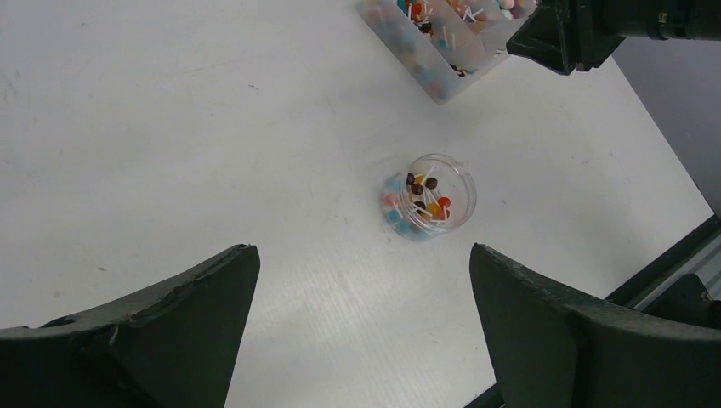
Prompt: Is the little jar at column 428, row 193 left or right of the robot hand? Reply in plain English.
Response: To grasp the little jar at column 428, row 193, the jaws have to slide right.

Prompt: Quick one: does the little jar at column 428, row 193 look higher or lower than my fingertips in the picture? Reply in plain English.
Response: The little jar at column 428, row 193 is higher in the picture.

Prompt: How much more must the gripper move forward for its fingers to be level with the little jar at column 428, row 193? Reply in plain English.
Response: The fingertips would come level with the little jar at column 428, row 193 after a forward move of 0.208 metres.

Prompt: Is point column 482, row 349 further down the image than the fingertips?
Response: Yes.

